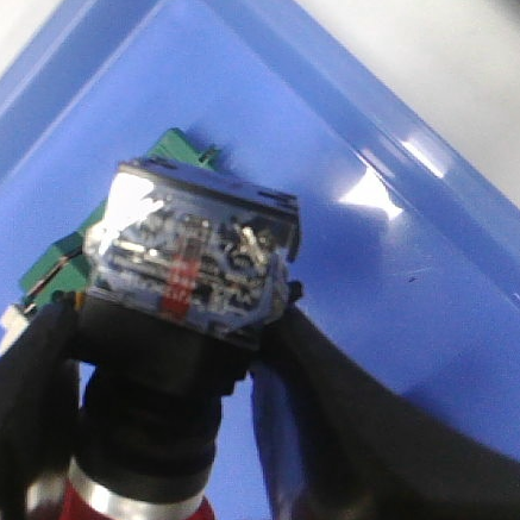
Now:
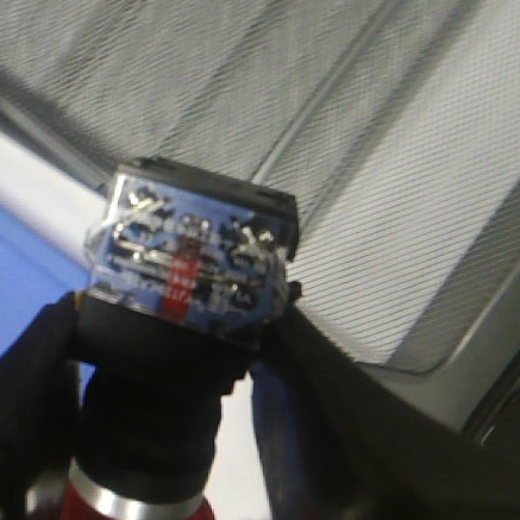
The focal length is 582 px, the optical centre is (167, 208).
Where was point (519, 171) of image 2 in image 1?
out of view
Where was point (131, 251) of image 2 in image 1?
moved
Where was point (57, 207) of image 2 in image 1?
[431, 72]
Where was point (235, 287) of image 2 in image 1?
moved
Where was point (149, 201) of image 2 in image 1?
moved
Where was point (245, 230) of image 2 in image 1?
moved
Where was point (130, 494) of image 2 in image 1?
moved
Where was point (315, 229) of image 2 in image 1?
out of view
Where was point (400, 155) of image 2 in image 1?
out of view
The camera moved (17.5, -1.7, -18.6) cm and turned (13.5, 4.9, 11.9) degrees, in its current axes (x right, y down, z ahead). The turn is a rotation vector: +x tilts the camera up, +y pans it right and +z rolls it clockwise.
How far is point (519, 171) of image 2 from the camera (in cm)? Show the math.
Match in image 1: out of view, so can't triangulate
Depth by eye ≈ 38.2 cm
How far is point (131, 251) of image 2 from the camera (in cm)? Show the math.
Match in image 1: it moved, so can't triangulate
Depth by eye ≈ 10.6 cm
